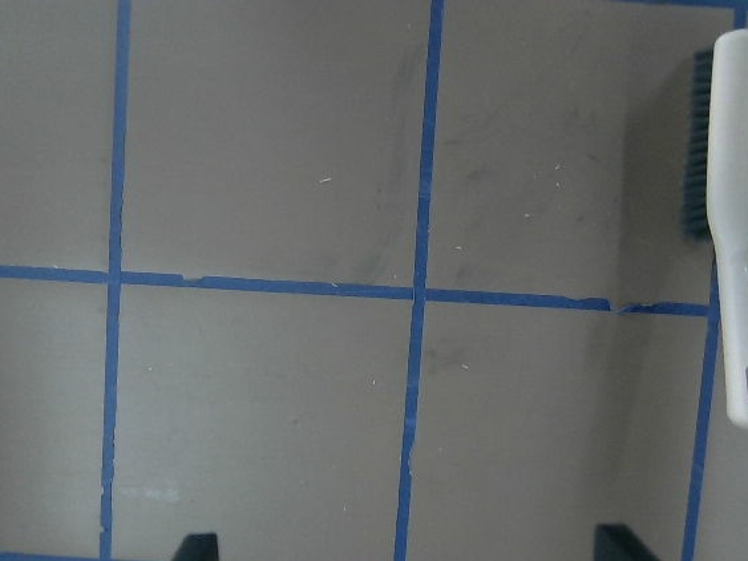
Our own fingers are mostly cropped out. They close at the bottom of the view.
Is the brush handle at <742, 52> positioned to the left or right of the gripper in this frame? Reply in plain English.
It's right for the brush handle at <742, 52>.
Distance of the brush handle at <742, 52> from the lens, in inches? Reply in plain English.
The depth is 16.8 in.
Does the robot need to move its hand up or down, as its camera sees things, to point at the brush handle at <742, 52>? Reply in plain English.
In the picture, up.
